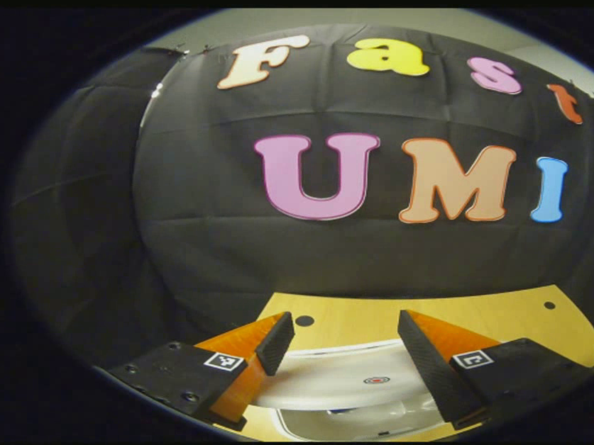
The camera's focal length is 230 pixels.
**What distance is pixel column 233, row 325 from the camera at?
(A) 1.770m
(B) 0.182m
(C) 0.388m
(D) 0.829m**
D

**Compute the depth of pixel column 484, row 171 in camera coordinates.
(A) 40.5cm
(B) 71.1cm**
A

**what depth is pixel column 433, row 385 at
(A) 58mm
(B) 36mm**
A

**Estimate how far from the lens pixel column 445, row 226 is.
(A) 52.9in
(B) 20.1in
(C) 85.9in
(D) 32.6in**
B

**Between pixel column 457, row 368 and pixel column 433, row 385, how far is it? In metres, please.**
0.019m

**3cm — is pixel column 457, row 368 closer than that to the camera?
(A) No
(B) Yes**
A

